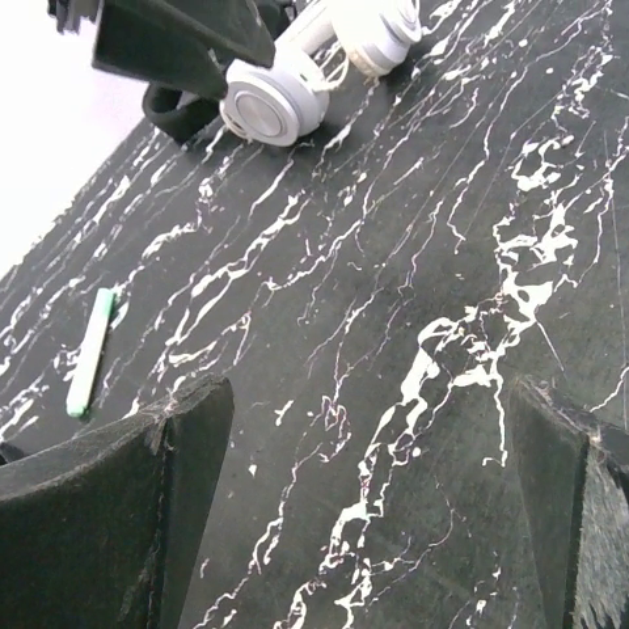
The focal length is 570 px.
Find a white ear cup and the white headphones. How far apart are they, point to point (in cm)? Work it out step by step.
White ear cup: at (374, 33), depth ≈ 42.4 cm
White headphones: at (278, 97), depth ≈ 43.2 cm
Difference in the image plane ≈ 8.6 cm
Depth difference = 43.2 - 42.4 = 0.8 cm
Total distance = √(difference in the image plane² + depth difference²) = √(8.6² + 0.8²) = 8.6 cm
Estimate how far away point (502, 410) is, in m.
0.259
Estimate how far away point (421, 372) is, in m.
0.292
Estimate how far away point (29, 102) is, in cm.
63.6
